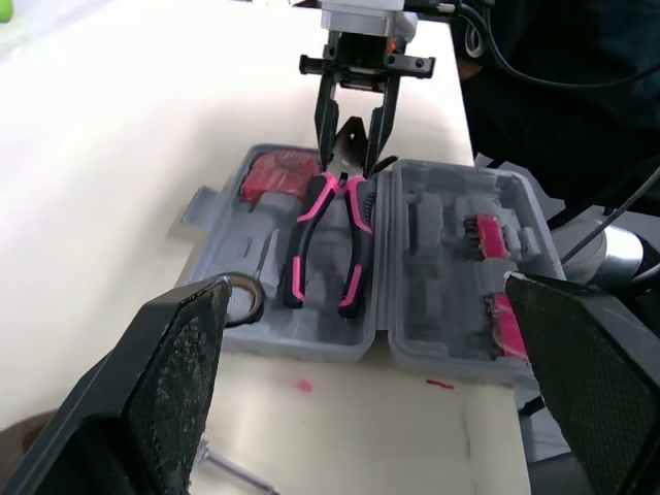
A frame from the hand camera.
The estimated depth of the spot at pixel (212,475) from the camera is 0.19 m.
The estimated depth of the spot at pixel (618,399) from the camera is 0.06 m.
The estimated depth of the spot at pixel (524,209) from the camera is 0.30 m.
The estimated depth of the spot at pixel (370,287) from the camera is 0.25 m.
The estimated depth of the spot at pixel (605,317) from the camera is 0.07 m.
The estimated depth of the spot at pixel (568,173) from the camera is 0.85 m.
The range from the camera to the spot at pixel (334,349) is 0.22 m.
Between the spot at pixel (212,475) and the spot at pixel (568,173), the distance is 0.90 m.
